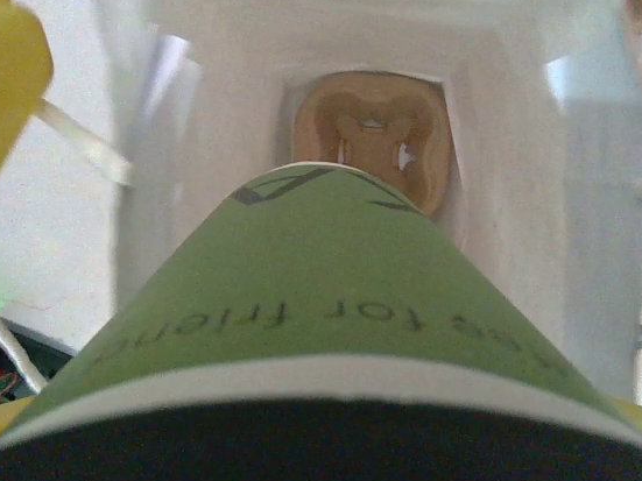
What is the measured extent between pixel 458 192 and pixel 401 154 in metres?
0.05

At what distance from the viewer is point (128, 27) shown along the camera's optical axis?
36.7 cm

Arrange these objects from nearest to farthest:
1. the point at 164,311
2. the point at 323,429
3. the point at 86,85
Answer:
the point at 323,429 → the point at 164,311 → the point at 86,85

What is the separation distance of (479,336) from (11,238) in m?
0.46

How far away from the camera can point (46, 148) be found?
39.0cm

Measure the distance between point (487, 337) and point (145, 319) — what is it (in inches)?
1.90

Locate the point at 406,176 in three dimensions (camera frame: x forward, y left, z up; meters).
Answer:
(0.346, -0.064, 0.048)

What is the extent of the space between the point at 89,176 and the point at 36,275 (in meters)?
0.10

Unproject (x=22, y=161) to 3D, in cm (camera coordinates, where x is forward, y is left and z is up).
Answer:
(39.5, 25.9, 6.9)

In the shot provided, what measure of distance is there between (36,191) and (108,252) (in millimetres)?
83

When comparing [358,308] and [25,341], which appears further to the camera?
[25,341]

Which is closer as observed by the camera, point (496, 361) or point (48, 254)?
point (496, 361)

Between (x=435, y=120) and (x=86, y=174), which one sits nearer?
(x=435, y=120)

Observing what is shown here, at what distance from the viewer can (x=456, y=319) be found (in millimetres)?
64

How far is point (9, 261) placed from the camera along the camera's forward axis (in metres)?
0.41

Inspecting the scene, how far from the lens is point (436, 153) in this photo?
326 mm

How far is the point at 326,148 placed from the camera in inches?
13.41

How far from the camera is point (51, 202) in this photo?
1.301ft

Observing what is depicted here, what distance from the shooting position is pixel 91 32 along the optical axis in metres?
0.37

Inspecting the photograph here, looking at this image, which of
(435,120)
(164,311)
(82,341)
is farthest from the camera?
(82,341)

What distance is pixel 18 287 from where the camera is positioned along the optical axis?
411 millimetres

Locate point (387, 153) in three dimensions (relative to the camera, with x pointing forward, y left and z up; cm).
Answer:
(34.7, -5.0, 6.6)

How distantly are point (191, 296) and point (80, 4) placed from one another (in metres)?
0.41
